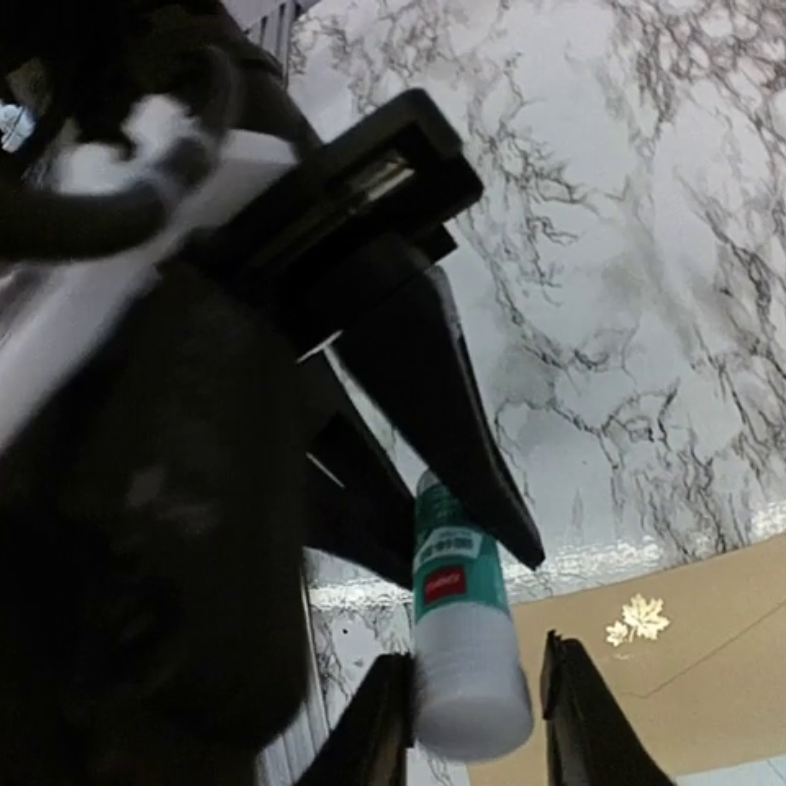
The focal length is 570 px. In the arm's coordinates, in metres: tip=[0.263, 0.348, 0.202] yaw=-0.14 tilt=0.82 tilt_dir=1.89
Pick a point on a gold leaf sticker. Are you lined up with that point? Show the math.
Gold leaf sticker: pixel (642, 621)
Where the gripper would land if lowered straight down: (469, 676)
Offset right in the image ≈ 0.006 m
Offset up in the image ≈ -0.018 m, ignoring height (the point only appears above the landing spot because of the viewpoint)
Image right, in the arm's axes = (cos(yaw), sin(yaw)) = (cos(-0.14), sin(-0.14)) = (0.990, -0.140)
Image up, in the arm's axes = (-sin(yaw), cos(yaw)) = (0.140, 0.990)
Move = offset right × image right + offset up × image up = 0.006 × (0.990, -0.140) + (-0.018) × (0.140, 0.990) = (0.003, -0.019) m
Goal = tip + move = (0.263, 0.348) + (0.003, -0.019) = (0.266, 0.329) m
Distance to move = √(0.003² + (-0.019)²) = 0.019 m
Lined up (within 0.02 m)? 0.019 < 0.02, so yes
